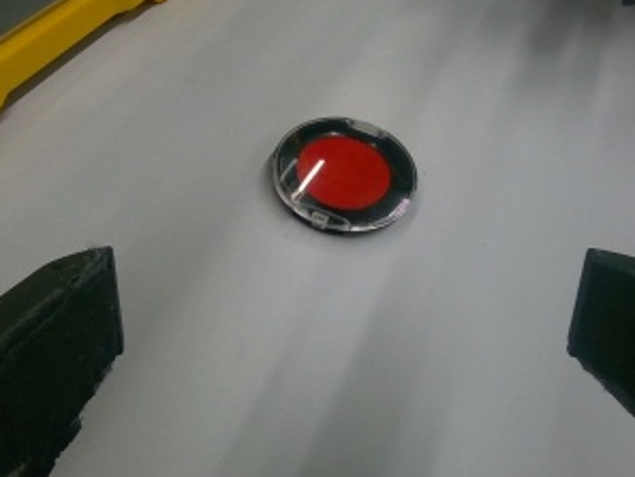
### What's the straight distance from pixel (199,118) over to the disc at (345,174), in centimeters?
7.9

### What's the straight distance from pixel (529,298) over to pixel (184,131), in centimeters?
16.8

### What's the straight distance from pixel (589,71) over to pixel (445,326), in centimeters?
20.0

### What's the straight distance from pixel (610,73) over to pixel (591,225), in centimeters?
12.4

### What's the depth to the disc at (345,174), in centimeters?
20.2

